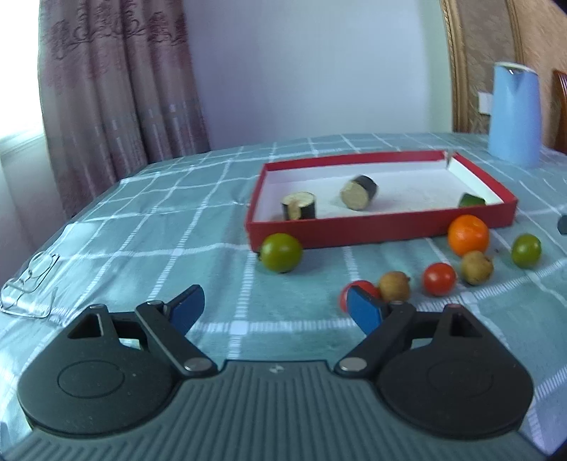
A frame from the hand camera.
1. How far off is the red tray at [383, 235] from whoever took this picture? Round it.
Maybe 24 cm.
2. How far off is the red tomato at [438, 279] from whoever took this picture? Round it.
Maybe 17 cm.
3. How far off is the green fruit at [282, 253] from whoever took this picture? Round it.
Maybe 22 cm.
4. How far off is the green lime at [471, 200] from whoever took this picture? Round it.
Maybe 23 cm.
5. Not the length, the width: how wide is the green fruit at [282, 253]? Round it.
My estimate is 4 cm.
